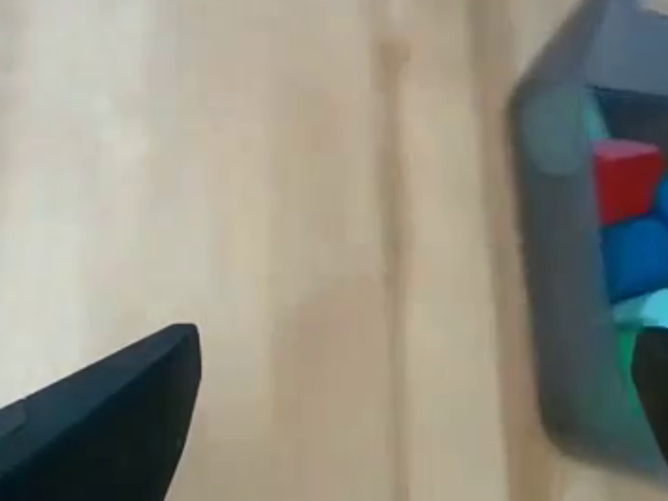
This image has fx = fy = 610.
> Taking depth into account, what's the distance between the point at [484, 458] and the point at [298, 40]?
189mm
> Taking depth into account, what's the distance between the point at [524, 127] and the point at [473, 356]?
103mm
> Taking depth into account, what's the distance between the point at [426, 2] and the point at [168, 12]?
118mm
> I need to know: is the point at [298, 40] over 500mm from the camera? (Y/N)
N
